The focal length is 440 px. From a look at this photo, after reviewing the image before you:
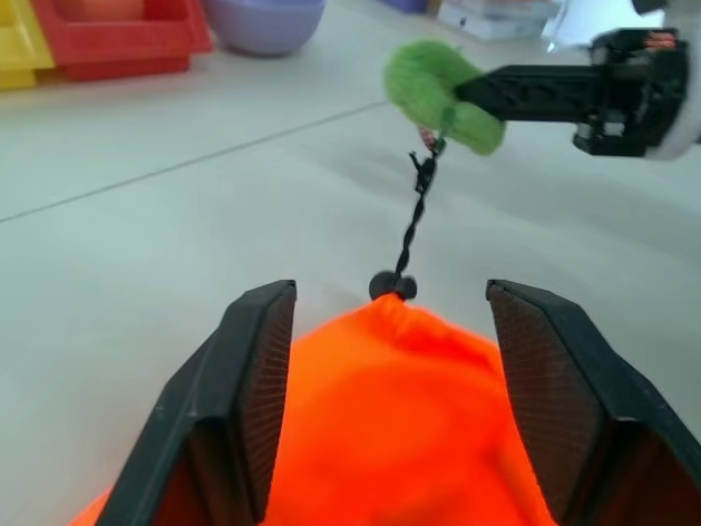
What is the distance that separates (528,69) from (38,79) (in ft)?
1.190

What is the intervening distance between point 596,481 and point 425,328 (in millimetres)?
117

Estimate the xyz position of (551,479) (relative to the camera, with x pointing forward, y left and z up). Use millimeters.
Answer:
(73, -34, -37)

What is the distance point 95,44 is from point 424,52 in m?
0.264

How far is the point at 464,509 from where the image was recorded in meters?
0.149

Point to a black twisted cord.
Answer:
(407, 239)

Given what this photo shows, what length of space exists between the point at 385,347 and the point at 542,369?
10.5 centimetres

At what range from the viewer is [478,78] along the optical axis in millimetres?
233

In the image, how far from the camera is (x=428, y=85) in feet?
0.748

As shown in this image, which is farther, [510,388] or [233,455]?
[510,388]

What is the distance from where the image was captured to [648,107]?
214mm

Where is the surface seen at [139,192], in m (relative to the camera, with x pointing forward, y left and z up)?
(0.276, 0.133, 0.045)

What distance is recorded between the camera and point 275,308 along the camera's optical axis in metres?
0.082

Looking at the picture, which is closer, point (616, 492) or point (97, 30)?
point (616, 492)

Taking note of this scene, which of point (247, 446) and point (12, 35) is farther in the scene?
point (12, 35)

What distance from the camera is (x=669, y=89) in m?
0.206

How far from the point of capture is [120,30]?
1.126 ft

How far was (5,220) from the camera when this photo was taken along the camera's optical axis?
24.0cm
